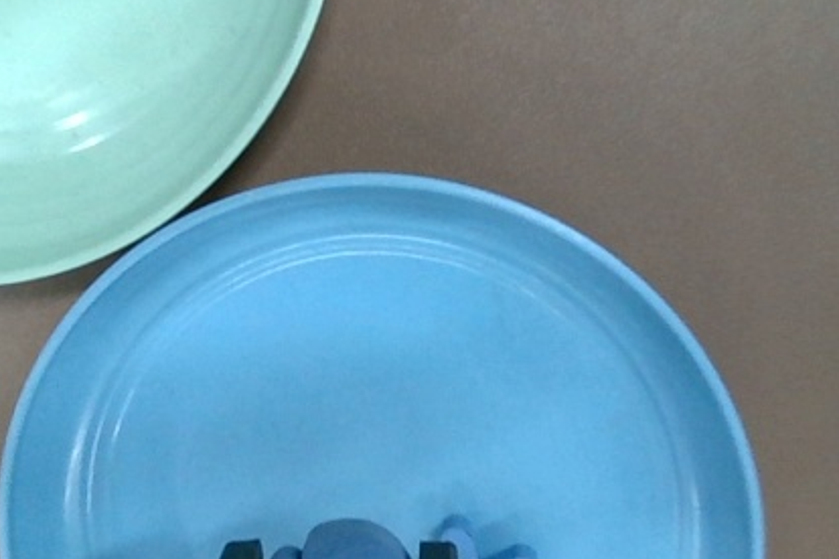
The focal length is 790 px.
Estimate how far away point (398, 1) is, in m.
0.213
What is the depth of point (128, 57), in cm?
21.4
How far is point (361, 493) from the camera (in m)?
0.224
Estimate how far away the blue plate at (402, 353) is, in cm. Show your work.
Real span ≈ 18.7 cm
Edge pixels: (15, 415), (746, 445)
Apparent span = √((746 - 15)² + (445 - 415)²) = 732 px
Depth = focal length × real span / apparent span = 790 × 18.7 / 732 = 20.2 cm
